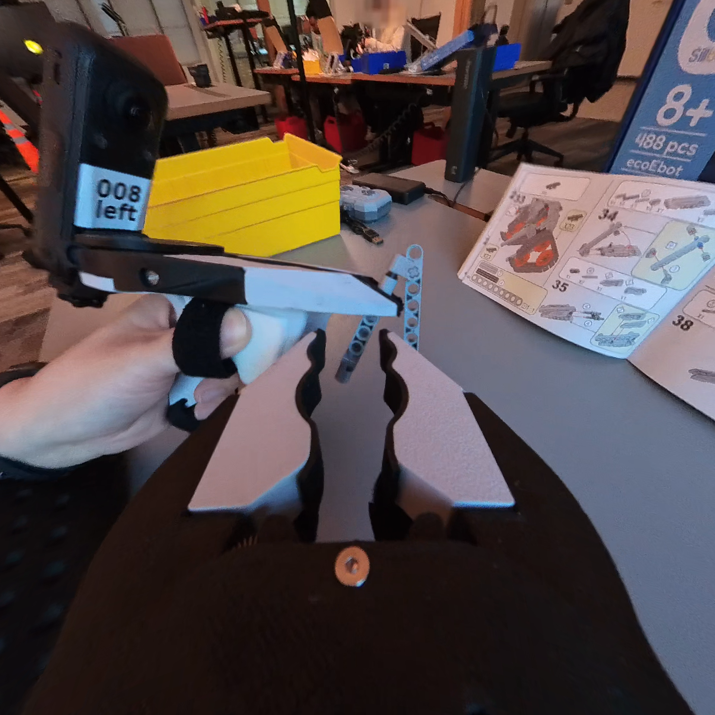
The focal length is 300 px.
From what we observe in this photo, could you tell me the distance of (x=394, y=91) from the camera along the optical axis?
2.114m

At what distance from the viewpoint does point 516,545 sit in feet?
0.186

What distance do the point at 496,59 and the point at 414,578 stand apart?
2475 millimetres

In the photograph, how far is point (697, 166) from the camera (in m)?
0.206

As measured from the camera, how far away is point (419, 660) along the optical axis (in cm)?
4.1

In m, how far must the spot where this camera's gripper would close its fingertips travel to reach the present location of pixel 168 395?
0.118

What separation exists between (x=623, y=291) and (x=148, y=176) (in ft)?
1.080

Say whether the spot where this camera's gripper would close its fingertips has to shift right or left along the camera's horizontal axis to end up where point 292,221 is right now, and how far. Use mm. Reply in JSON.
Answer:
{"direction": "left", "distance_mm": 87}

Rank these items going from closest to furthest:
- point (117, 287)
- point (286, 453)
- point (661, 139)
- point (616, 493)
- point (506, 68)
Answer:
point (286, 453)
point (117, 287)
point (616, 493)
point (661, 139)
point (506, 68)

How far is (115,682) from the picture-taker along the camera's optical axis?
0.128 feet

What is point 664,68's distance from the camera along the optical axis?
7.95 inches

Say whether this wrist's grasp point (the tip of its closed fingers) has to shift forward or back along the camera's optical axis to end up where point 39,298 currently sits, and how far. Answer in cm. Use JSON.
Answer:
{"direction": "forward", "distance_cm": 161.8}

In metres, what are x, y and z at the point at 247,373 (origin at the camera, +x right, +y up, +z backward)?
(-0.054, -0.008, -0.146)

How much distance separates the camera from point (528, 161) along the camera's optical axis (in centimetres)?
250.8

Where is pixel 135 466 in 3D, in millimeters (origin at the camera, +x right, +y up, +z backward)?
(-163, -80, -220)

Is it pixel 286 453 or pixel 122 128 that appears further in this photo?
pixel 122 128

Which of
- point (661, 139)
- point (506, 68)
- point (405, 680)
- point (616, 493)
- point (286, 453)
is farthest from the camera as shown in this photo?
point (506, 68)

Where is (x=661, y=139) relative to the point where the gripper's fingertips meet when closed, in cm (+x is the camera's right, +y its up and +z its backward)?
(22.1, 14.4, -6.4)

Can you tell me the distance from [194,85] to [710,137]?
257.4 cm

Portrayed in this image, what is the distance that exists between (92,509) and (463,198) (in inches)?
23.74

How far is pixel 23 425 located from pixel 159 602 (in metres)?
0.149

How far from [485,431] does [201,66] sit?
2513 mm

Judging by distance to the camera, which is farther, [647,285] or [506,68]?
[506,68]

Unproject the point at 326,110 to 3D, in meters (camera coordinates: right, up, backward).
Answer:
(-0.355, 2.782, -3.383)

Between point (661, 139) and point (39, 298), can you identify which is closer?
point (661, 139)

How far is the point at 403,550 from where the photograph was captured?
0.171 ft

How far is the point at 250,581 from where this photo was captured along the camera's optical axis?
4.8 cm
